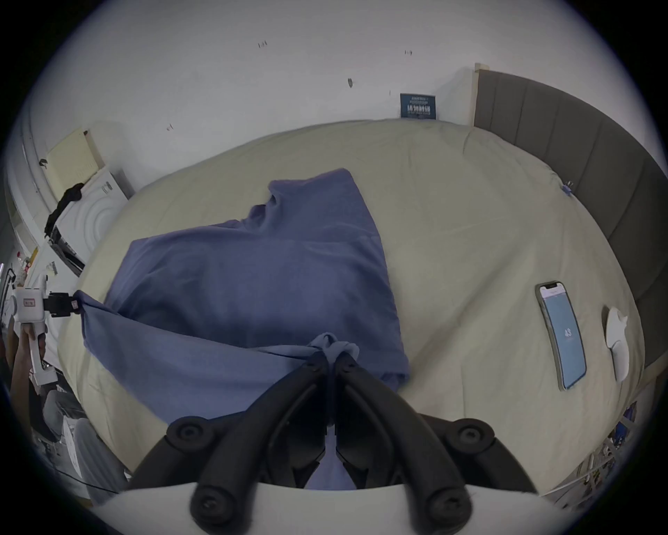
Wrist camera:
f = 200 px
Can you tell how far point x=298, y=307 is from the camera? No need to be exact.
Looks like 8 inches.
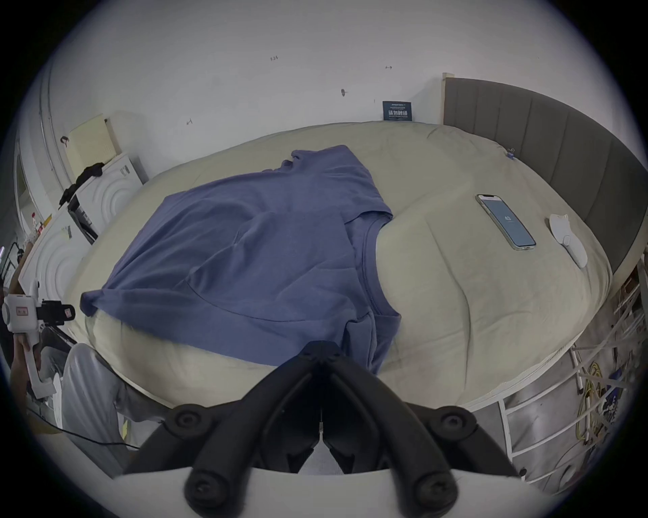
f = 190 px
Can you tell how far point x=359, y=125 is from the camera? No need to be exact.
Looks like 29 inches.
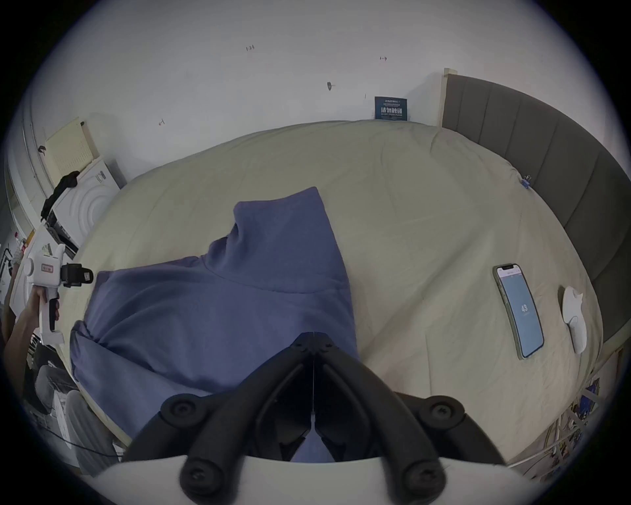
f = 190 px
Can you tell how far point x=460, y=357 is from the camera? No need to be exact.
Looks like 6 inches.
